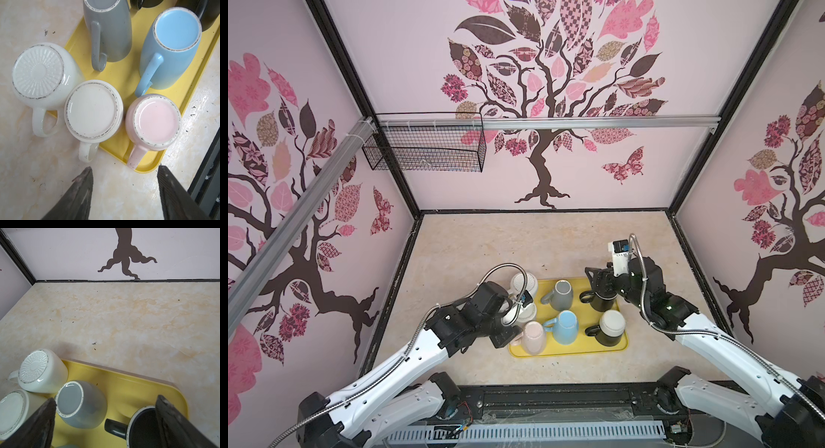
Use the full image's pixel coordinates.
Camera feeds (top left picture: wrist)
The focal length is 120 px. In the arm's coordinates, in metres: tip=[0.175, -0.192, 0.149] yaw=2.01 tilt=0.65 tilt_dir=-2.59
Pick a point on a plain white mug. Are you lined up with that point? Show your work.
Plain white mug: pixel (93, 108)
Where the gripper would land if lowered straight down: (128, 154)
Error right in the picture: about -0.046 m
Error up in the picture: about 0.058 m
Picture right, in the arm's axes = (cos(yaw), sin(yaw)) = (cos(2.01), sin(2.01)) = (-0.425, 0.905)
Picture up, in the arm's axes = (-sin(yaw), cos(yaw)) = (-0.905, -0.425)
Move = error right * picture right + error up * picture up = -0.046 * (-0.425, 0.905) + 0.058 * (-0.905, -0.425) = (-0.033, -0.066) m
New position = tip + move = (0.175, -0.192) + (-0.033, -0.066) = (0.142, -0.258) m
Distance to move = sqrt((-0.033)^2 + (-0.066)^2) = 0.074 m
Lined up (within 0.02 m)? 0.074 >= 0.02, so no
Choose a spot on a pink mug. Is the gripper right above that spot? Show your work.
Pink mug: pixel (155, 121)
Where the gripper would land if lowered straight down: (128, 154)
Error right in the picture: about 0.032 m
Error up in the picture: about 0.040 m
Picture right, in the arm's axes = (cos(yaw), sin(yaw)) = (cos(2.01), sin(2.01)) = (-0.425, 0.905)
Picture up, in the arm's axes = (-sin(yaw), cos(yaw)) = (-0.905, -0.425)
Move = error right * picture right + error up * picture up = 0.032 * (-0.425, 0.905) + 0.040 * (-0.905, -0.425) = (-0.050, 0.012) m
New position = tip + move = (0.175, -0.192) + (-0.050, 0.012) = (0.125, -0.180) m
Distance to move = sqrt((-0.050)^2 + 0.012^2) = 0.051 m
Lined up (within 0.02 m)? 0.051 >= 0.02, so no
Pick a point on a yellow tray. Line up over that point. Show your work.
Yellow tray: pixel (118, 76)
Where the gripper would land if lowered straight down: (128, 154)
Error right in the picture: about -0.022 m
Error up in the picture: about 0.133 m
Picture right, in the arm's axes = (cos(yaw), sin(yaw)) = (cos(2.01), sin(2.01)) = (-0.425, 0.905)
Picture up, in the arm's axes = (-sin(yaw), cos(yaw)) = (-0.905, -0.425)
Move = error right * picture right + error up * picture up = -0.022 * (-0.425, 0.905) + 0.133 * (-0.905, -0.425) = (-0.111, -0.076) m
New position = tip + move = (0.175, -0.192) + (-0.111, -0.076) = (0.064, -0.268) m
Distance to move = sqrt((-0.111)^2 + (-0.076)^2) = 0.135 m
Lined up to begin with (within 0.02 m)? 0.135 >= 0.02, so no
